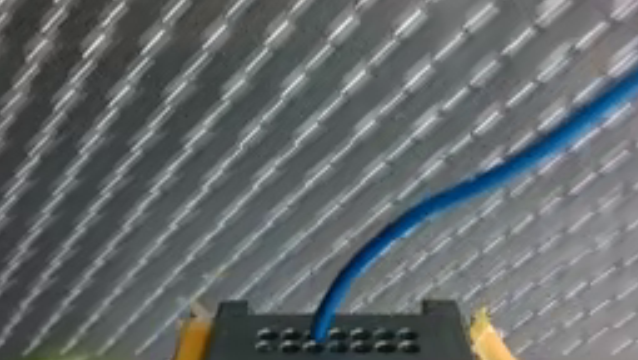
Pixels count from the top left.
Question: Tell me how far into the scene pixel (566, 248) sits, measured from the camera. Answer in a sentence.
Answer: The depth is 28.3 centimeters.

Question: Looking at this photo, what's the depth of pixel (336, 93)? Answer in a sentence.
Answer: I'd say 24.7 centimeters.

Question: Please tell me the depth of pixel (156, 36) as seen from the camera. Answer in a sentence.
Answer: It's 24.0 centimeters away.

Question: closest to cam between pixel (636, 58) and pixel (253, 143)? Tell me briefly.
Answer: Pixel (636, 58), I think.

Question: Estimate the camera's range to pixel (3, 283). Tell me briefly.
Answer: Looks like 34.1 centimeters.

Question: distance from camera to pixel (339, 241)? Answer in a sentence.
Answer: It's 29.5 centimeters away.

